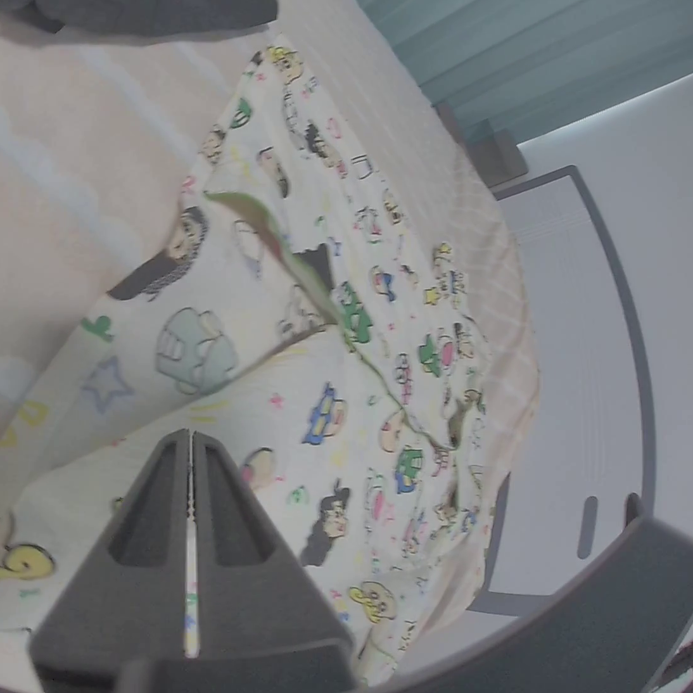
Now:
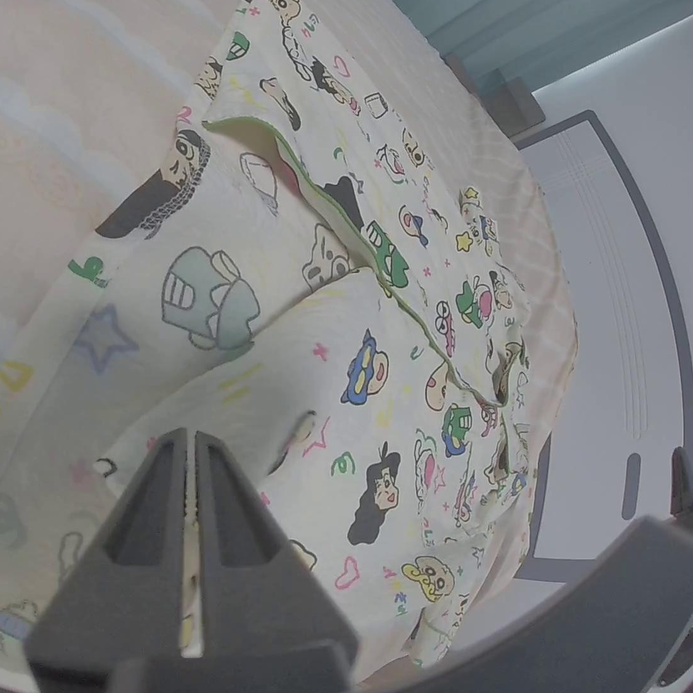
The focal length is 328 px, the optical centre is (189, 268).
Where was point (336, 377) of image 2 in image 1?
[296, 422]
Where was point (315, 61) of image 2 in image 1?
[310, 125]
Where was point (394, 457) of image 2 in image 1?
[346, 491]
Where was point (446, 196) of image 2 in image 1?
[419, 253]
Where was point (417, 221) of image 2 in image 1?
[387, 278]
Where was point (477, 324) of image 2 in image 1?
[436, 373]
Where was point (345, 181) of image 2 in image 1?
[323, 248]
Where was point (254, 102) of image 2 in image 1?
[250, 176]
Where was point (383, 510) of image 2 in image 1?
[332, 537]
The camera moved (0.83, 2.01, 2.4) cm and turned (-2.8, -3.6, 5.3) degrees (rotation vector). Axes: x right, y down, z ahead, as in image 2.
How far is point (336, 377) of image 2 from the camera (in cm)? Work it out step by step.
Same point in image 1: (296, 422)
Lens distortion: too large to triangulate
Depth ≈ 14.1 cm
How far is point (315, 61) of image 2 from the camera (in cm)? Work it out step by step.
Same point in image 1: (310, 125)
Lens distortion: too large to triangulate
Depth ≈ 24.5 cm
